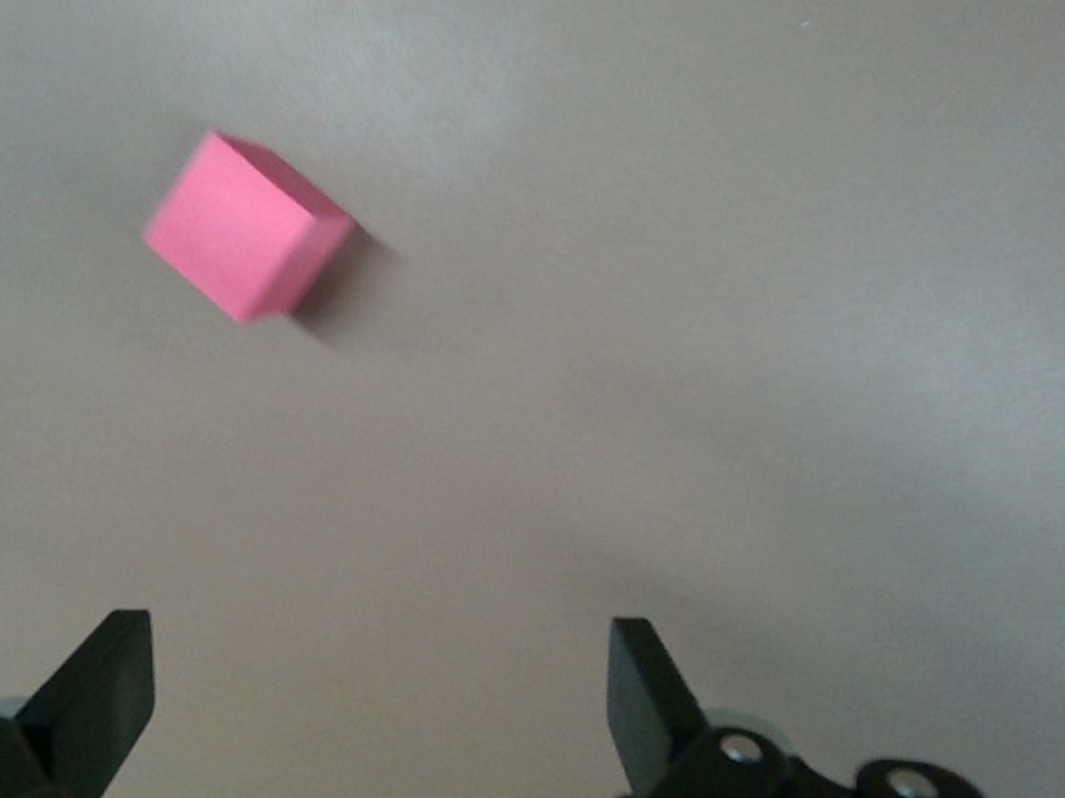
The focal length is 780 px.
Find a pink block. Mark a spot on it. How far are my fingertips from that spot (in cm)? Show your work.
Where the fingertips would meet: at (382, 657), depth: about 16.4 cm
Pink block: at (245, 227), depth: about 33.5 cm
Forward = object depth - fingertip depth = 33.5 - 16.4 = 17.1 cm
Right of the fingertips: about -7.0 cm
Down from the fingertips: about -12.2 cm
Distance = sqrt(forward^2 + right^2 + down^2) = sqrt(17.1^2 + (-7.0)^2 + (-12.2)^2) = 22.1 cm
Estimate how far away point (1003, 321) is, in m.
0.334
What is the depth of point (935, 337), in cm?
34.0
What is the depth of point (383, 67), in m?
0.371
